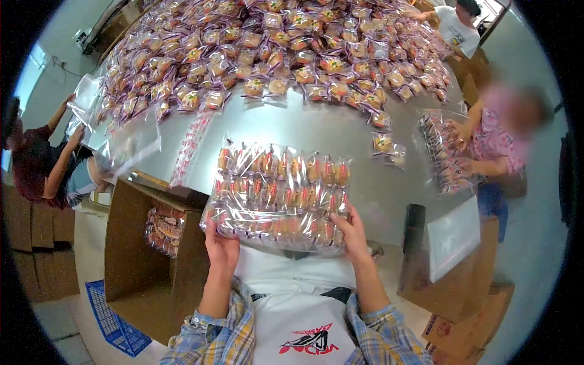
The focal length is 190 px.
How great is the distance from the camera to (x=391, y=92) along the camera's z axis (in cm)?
63.7

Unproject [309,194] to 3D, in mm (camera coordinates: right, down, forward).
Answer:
(50, 33, 433)

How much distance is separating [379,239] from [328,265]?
171mm

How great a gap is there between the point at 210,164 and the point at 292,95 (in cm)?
33.2

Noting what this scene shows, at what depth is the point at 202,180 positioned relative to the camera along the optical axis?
49.0 centimetres

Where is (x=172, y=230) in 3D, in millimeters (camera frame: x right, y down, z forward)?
(-488, 209, 663)

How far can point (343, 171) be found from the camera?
45.0 centimetres

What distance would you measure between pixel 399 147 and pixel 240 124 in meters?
0.501

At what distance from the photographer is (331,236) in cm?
39.9

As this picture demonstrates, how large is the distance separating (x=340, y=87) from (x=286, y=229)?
1.500ft

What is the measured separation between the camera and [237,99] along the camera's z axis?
54.3cm

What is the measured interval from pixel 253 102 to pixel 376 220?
1.719 feet

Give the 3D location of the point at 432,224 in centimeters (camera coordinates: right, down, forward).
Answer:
(48.9, 15.0, 48.4)

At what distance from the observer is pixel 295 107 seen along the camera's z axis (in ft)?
1.822

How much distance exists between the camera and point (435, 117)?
516 mm

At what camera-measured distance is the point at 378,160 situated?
0.536m

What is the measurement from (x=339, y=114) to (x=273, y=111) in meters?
0.212

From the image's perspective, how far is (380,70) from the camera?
574mm
